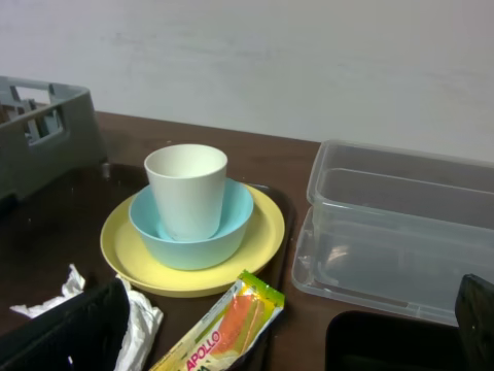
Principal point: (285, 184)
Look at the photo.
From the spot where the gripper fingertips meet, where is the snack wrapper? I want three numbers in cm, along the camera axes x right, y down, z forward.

[-5.0, 8.2, 14.8]

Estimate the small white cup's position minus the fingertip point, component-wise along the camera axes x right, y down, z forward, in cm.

[-10.1, -5.3, 25.0]

